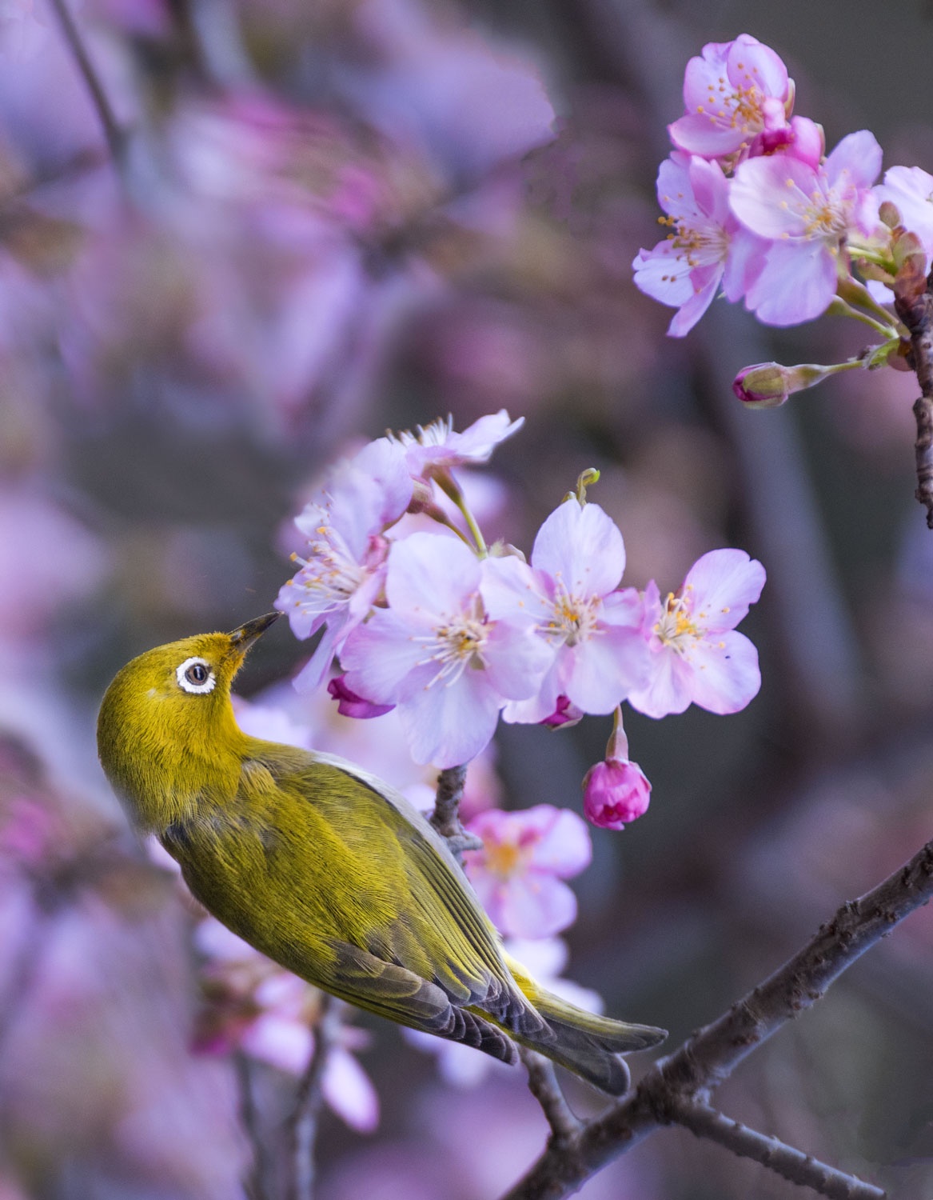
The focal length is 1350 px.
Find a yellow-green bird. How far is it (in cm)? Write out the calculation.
Pixel: (328, 868)
Edge pixels: (107, 690), (620, 1094)
Apparent span = sqrt((620 - 107)^2 + (1094 - 690)^2) = 653 px
Physical span: about 10.9 cm
Depth = focal length * physical span / apparent span = 1350 * 10.9 / 653 = 22.5 cm
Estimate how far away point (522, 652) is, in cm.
19.6
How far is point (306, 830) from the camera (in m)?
0.227
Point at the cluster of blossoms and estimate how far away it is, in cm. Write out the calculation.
Pixel: (503, 614)
Edge pixels: (309, 549), (755, 693)
Apparent span = sqrt((755 - 309)^2 + (693 - 549)^2) = 469 px
Physical span: about 7.0 cm
Depth = focal length * physical span / apparent span = 1350 * 7.0 / 469 = 20.1 cm
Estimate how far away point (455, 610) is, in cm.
20.0
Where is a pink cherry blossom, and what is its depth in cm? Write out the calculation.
Pixel: (345, 551)
Edge pixels: (297, 686), (384, 438)
Apparent span = sqrt((384 - 297)^2 + (686 - 438)^2) = 263 px
Physical span: about 4.2 cm
Depth = focal length * physical span / apparent span = 1350 * 4.2 / 263 = 21.6 cm
